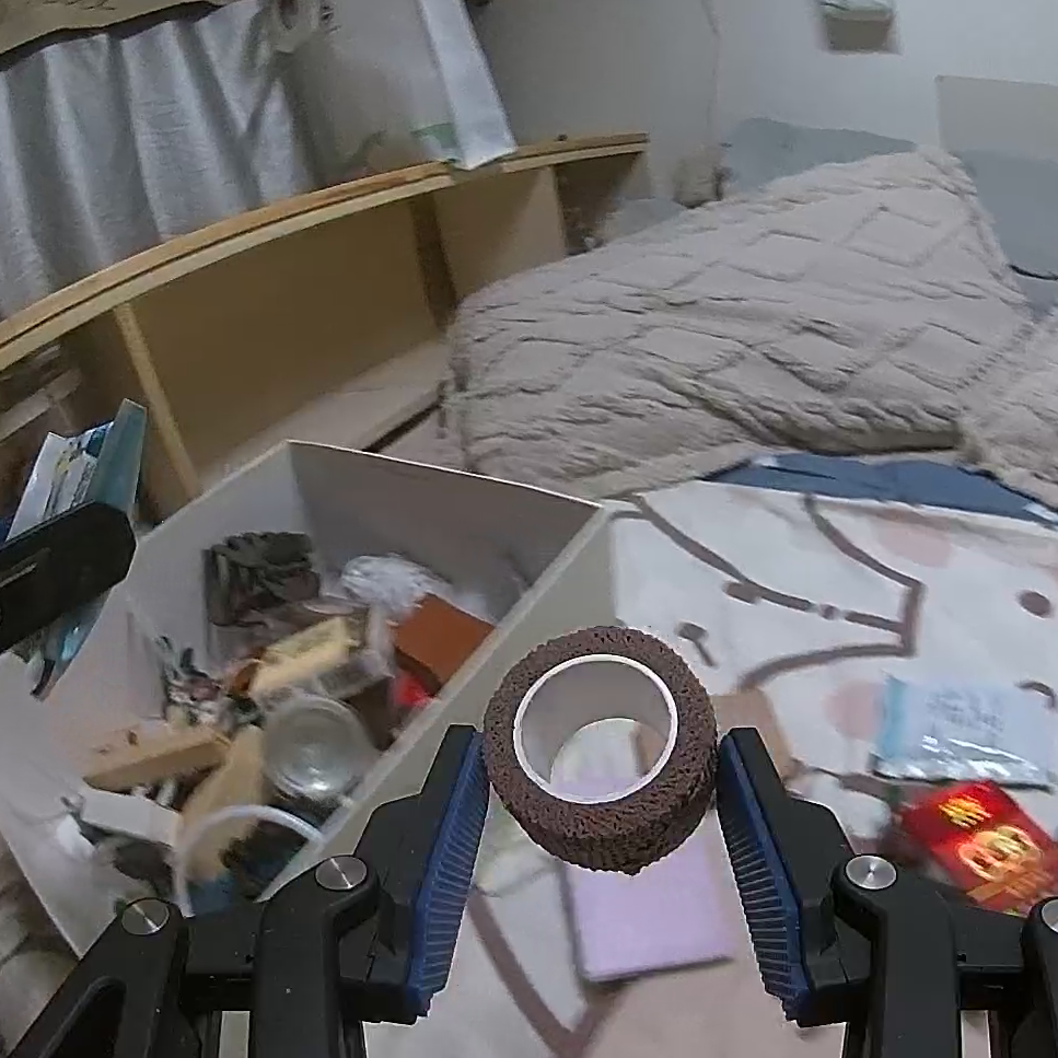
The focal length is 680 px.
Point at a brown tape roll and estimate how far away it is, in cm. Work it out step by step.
Location: (601, 672)
Edge pixels: (515, 817), (696, 678)
Span in pixels = sqrt((696 - 515)**2 + (817 - 678)**2) = 228 px
Real span ~ 4.0 cm
Distance from the camera = focal length * real span / span in pixels = 680 * 4.0 / 228 = 11.9 cm
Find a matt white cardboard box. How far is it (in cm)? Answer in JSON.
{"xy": [529, 548], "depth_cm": 38.2}
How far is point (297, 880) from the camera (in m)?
0.075
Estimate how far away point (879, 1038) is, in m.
0.051
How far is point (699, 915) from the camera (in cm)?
26.2
